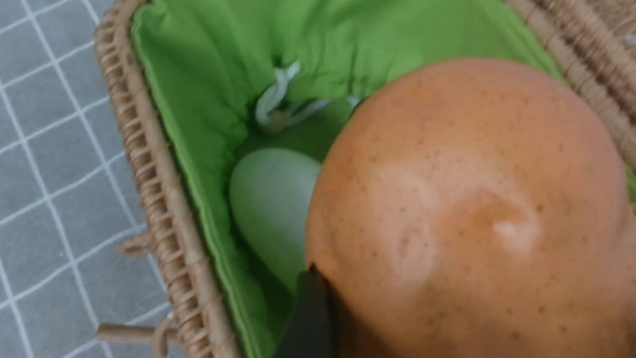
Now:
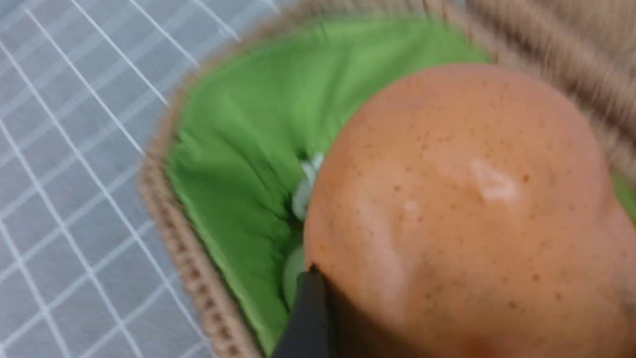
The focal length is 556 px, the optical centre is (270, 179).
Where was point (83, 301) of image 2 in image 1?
[9, 167]
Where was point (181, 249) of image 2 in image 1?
[133, 115]
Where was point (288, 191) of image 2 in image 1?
[255, 94]
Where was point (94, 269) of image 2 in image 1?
[27, 138]
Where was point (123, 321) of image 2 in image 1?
[50, 195]
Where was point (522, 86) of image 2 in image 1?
moved
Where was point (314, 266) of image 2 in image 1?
on the gripper
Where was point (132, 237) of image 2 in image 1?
[76, 115]
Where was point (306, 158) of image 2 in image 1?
[281, 66]
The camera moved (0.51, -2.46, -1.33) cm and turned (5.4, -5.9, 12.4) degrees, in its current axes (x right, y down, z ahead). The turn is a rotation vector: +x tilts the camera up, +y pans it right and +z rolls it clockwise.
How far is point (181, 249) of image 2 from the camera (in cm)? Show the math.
Match in image 1: (133, 115)
Lens distortion: small
Without the rotation = (133, 115) rotated by (-5.4, 5.9, -12.4) degrees = (188, 192)
Parallax in y = 192 - 249 = -57 px
Pixels from centre = 192 - 179 = 13 px
Depth = (focal length * move down - pixels from centre * move ahead) / parallax = (556 * (-2.46) - 13 * (-1.33)) / (-57) = (-1367.76 - (-17.29)) / (-57) = -1350.47 / (-57) = 23.7 cm
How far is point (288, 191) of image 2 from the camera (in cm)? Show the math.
Match in image 1: (255, 94)
Lens distortion: small
Without the rotation = (255, 94) rotated by (-5.4, 5.9, -12.4) degrees = (300, 146)
Parallax in y = 146 - 191 = -45 px
Pixels from centre = 146 - 179 = -33 px
Depth = (focal length * move down - pixels from centre * move ahead) / parallax = (556 * (-2.46) - (-33) * (-1.33)) / (-45) = (-1367.76 - 43.89) / (-45) = -1411.65 / (-45) = 31.4 cm
